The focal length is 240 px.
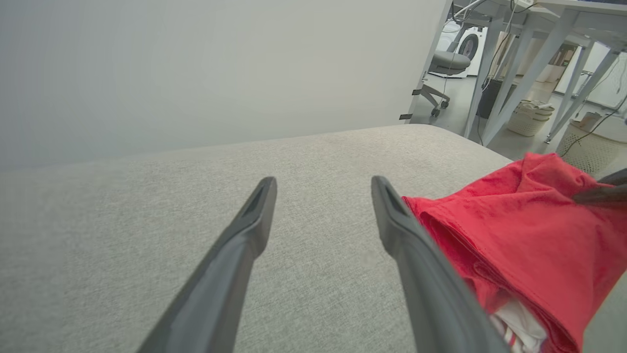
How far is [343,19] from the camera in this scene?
0.600 meters

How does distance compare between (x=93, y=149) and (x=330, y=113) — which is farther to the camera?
(x=330, y=113)

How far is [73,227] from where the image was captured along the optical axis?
0.215m

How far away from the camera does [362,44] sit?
0.660 m

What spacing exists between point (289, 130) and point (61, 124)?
1.667 ft

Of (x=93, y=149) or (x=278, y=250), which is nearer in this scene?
(x=278, y=250)

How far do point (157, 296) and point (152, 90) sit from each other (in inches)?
18.82

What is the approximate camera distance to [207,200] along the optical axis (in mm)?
266

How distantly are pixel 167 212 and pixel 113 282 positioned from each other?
0.259ft

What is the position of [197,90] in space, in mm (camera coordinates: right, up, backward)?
(-263, 178, -543)

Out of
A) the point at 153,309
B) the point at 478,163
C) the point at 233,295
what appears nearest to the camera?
the point at 233,295

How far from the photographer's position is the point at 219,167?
329 mm

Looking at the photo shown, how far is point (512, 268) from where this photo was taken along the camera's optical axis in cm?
22.1

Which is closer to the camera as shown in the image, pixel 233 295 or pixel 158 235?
pixel 233 295

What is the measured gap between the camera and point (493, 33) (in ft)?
3.451

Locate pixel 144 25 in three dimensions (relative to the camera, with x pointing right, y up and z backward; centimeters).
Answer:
(-32.0, 27.2, -44.1)

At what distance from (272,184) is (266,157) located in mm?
275

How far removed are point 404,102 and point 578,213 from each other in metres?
0.671

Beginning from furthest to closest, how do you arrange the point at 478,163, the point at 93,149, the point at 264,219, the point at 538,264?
1. the point at 93,149
2. the point at 478,163
3. the point at 538,264
4. the point at 264,219

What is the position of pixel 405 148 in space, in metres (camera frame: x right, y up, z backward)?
(0.177, 0.037, -0.457)

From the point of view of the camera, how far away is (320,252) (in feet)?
0.740

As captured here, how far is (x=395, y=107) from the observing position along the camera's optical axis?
0.854 m

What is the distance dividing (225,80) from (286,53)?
0.164 meters
